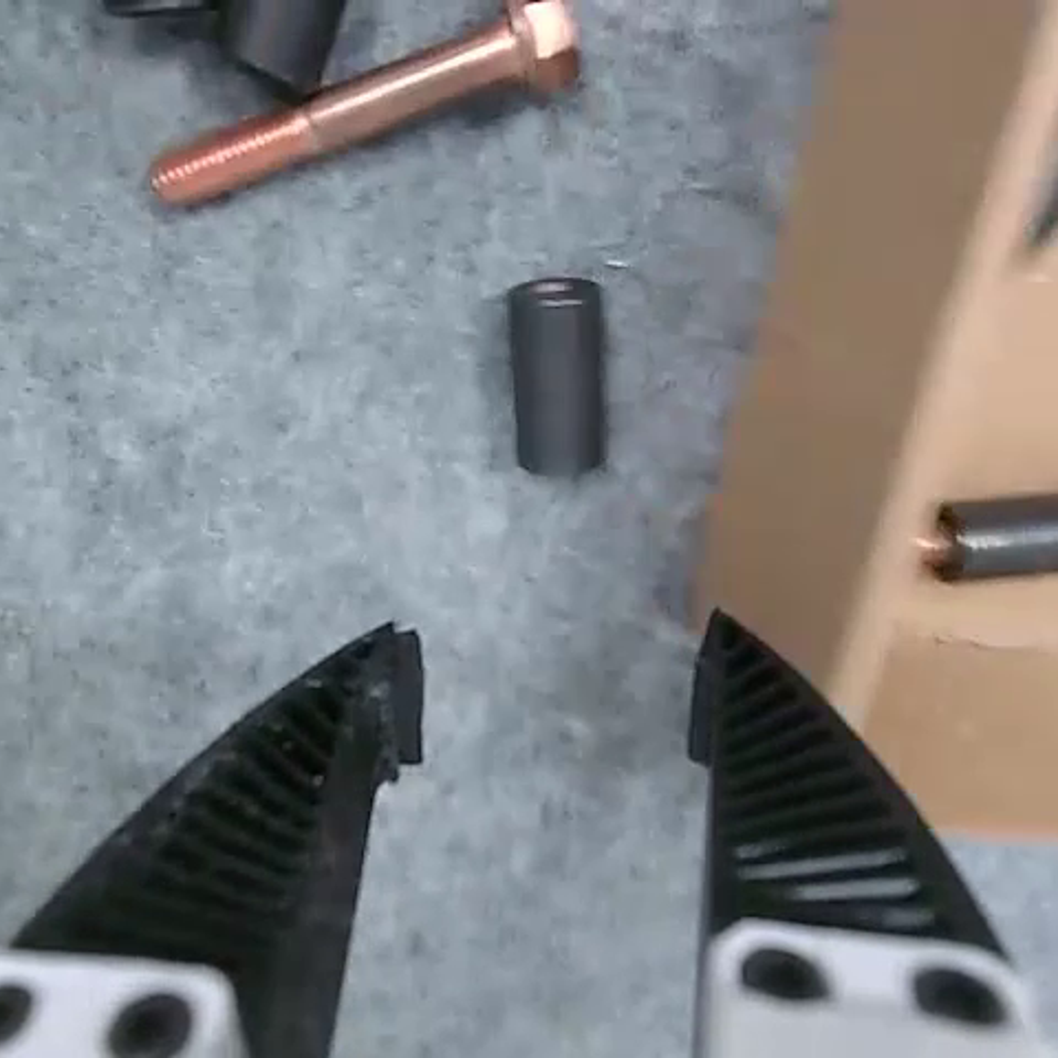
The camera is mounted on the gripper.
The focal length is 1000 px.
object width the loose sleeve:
18 millimeters
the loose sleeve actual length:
38 millimeters
